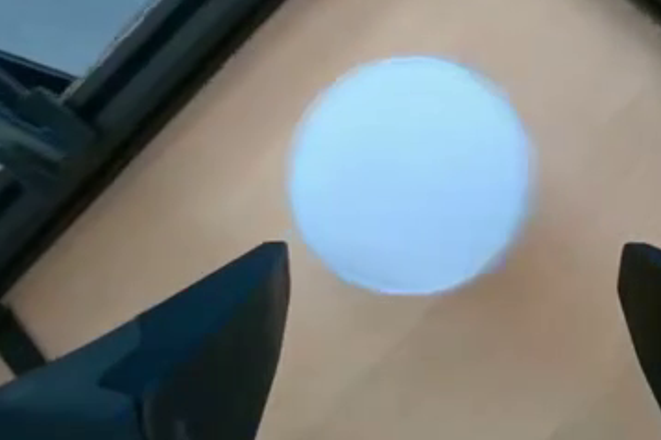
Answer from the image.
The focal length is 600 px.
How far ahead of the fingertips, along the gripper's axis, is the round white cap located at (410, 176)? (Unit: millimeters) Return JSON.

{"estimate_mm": 5}

